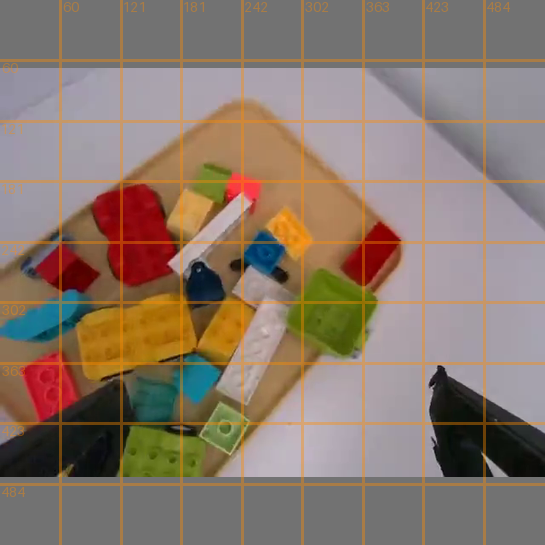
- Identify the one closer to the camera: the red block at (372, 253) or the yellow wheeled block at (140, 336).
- the yellow wheeled block
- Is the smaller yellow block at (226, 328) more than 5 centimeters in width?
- no
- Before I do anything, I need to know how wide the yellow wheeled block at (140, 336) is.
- 5.3 centimeters
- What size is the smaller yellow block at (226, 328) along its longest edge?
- 5.9 centimeters
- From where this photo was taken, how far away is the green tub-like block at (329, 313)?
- 31.7 centimeters
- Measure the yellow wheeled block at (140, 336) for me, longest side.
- 9.6 centimeters
